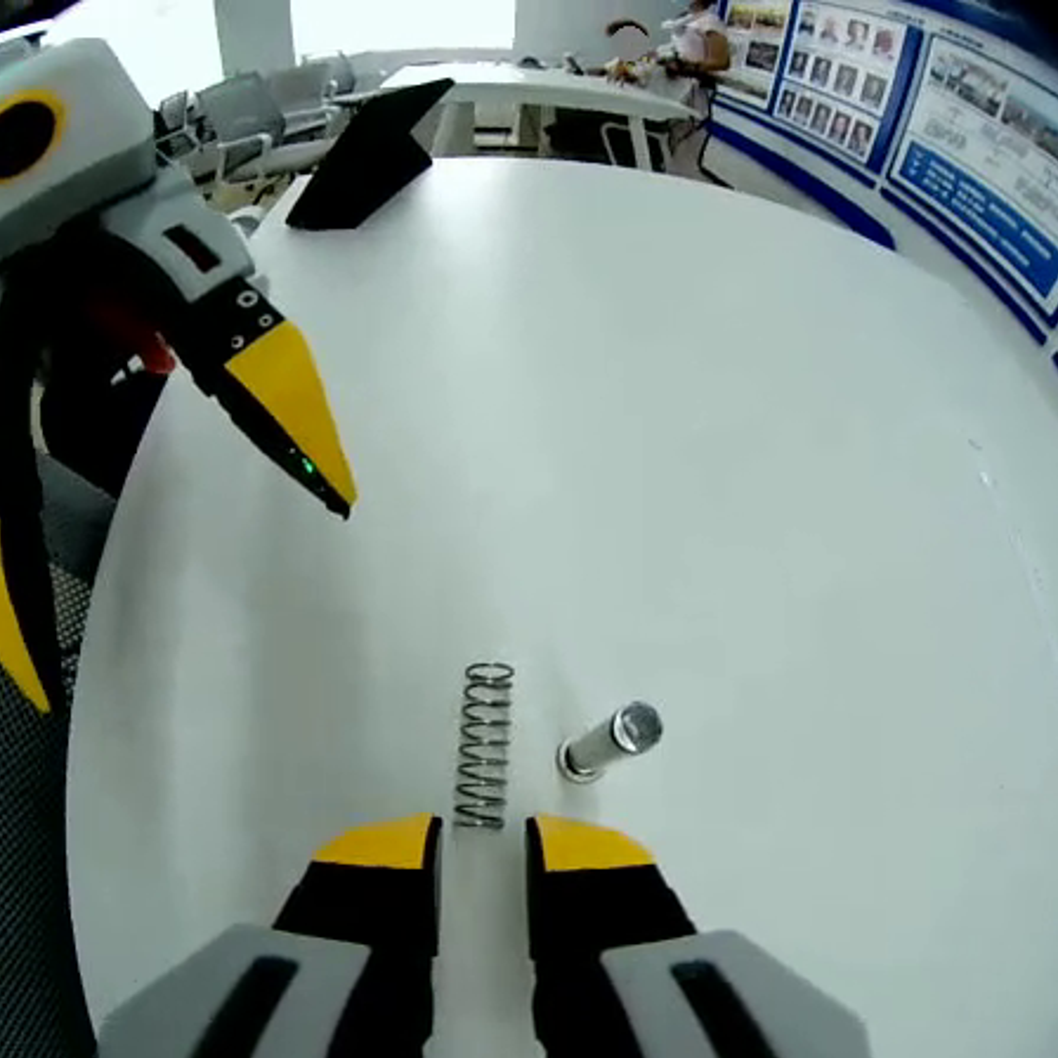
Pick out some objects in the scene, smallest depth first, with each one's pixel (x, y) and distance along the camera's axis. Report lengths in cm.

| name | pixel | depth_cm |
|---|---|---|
| silver metal cylinder | [636, 728] | 9.8 |
| metal spring | [485, 730] | 15.5 |

